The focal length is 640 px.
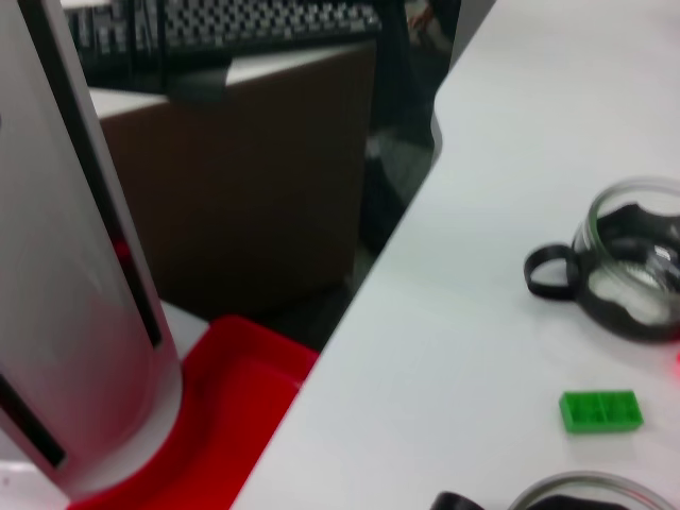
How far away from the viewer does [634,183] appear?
389mm

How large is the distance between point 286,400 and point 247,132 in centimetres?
35.6

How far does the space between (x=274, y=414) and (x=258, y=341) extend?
9.5cm

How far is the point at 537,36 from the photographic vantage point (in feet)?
1.600

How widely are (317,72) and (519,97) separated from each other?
44.7 centimetres

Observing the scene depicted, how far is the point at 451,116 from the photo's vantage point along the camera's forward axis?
431 millimetres

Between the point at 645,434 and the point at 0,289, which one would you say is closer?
the point at 645,434

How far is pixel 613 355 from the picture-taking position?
317 mm

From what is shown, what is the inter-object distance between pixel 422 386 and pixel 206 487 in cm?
51.3

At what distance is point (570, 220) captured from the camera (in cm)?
37.2

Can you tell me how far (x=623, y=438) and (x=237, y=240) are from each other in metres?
0.803

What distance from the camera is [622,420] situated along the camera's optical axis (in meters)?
0.287

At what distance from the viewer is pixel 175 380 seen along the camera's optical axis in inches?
29.27

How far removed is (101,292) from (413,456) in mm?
384

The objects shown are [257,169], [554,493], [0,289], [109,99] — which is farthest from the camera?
[257,169]

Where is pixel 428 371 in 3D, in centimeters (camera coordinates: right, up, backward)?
(3.9, -5.5, -31.1)

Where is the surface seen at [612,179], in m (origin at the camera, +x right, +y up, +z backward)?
(0.161, 0.048, -0.393)

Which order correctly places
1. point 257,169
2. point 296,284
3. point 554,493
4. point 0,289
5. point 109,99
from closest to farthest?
point 554,493, point 0,289, point 109,99, point 257,169, point 296,284

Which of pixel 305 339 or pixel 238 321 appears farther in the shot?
pixel 305 339

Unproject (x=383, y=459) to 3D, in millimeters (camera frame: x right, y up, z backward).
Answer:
(16, -89, -284)

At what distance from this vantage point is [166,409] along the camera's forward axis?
0.730 m

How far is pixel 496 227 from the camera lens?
1.209ft

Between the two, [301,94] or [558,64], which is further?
[301,94]
